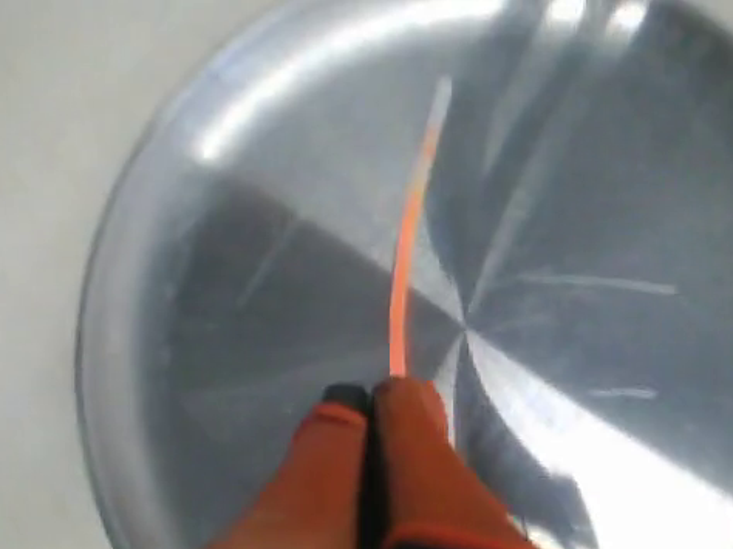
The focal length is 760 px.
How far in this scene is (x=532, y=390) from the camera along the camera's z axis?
25.7cm

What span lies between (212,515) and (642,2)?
22.8 cm

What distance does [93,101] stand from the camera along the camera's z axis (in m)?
0.301

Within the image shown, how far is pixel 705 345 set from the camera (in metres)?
0.251

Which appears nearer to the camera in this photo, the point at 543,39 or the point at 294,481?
the point at 294,481

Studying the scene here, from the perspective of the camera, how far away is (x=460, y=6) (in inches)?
10.68

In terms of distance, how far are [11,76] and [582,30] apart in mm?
224

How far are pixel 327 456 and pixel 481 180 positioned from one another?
0.192m

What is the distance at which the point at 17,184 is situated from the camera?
30.0 centimetres

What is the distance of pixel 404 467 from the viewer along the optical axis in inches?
3.56

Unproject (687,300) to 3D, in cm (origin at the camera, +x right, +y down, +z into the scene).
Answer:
(10.7, 0.9, 25.4)

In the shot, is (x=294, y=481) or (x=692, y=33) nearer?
(x=294, y=481)

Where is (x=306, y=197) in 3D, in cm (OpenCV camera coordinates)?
(-2.2, -2.8, 27.8)

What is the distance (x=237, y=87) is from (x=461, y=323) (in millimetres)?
118

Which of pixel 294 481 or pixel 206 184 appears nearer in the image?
pixel 294 481

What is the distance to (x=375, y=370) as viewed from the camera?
0.869ft

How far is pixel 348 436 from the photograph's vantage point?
0.318 ft

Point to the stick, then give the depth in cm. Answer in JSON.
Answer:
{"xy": [412, 231], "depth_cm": 27.1}
